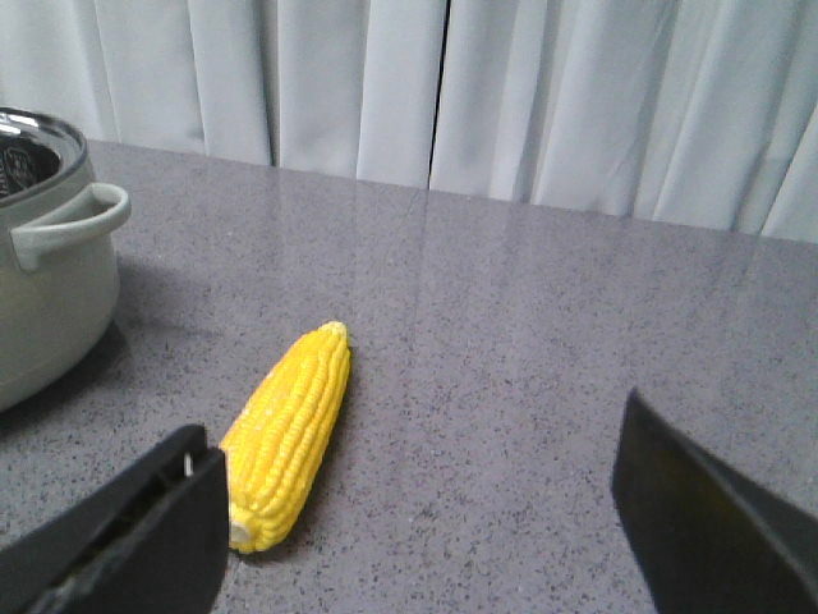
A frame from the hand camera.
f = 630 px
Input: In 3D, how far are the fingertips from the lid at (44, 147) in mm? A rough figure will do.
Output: 414 mm from the fingertips.
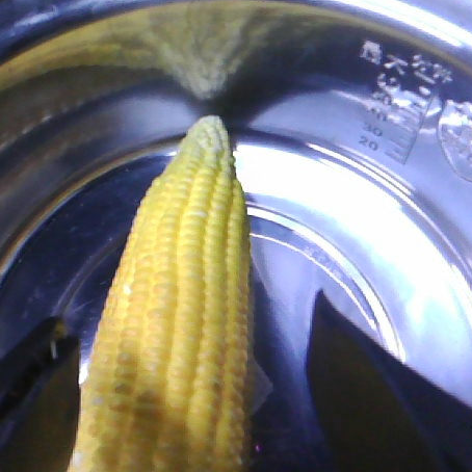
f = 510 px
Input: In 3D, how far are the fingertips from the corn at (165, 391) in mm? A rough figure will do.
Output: 24 mm from the fingertips.
